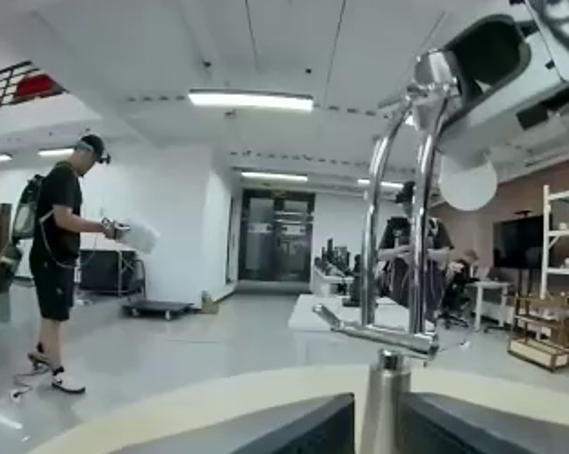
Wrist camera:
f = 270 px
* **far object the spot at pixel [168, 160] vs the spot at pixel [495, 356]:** spot at pixel [168, 160]
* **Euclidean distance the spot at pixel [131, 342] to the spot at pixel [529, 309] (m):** 4.82
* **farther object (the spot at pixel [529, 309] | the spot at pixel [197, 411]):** spot at pixel [529, 309]
